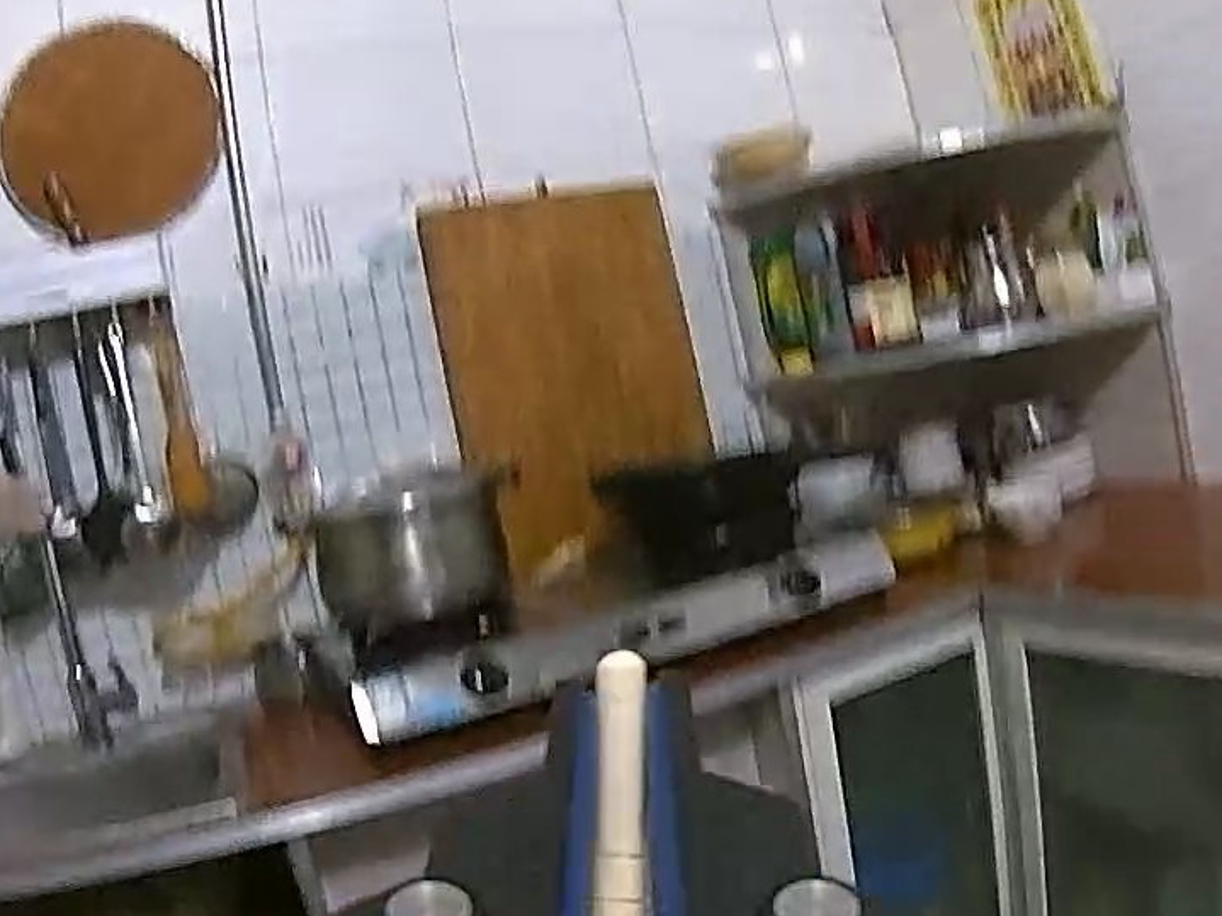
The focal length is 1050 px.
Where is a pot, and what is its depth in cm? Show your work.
Location: (407, 548)
Edge pixels: (314, 566), (501, 532)
Size in the image = sqrt((501 - 314)**2 + (566 - 532)**2) = 190 px
Real size ~ 23.5 cm
Depth = focal length * real size / size in the image = 1050 * 23.5 / 190 = 129.9 cm
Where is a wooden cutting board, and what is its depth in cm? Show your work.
Location: (558, 303)
Edge pixels: (452, 400), (693, 348)
Size in the image = sqrt((693 - 452)**2 + (400 - 348)**2) = 247 px
Real size ~ 42.3 cm
Depth = focal length * real size / size in the image = 1050 * 42.3 / 247 = 179.8 cm
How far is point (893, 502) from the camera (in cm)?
162.4
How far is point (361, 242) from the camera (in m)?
1.598
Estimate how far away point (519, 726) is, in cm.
110.2
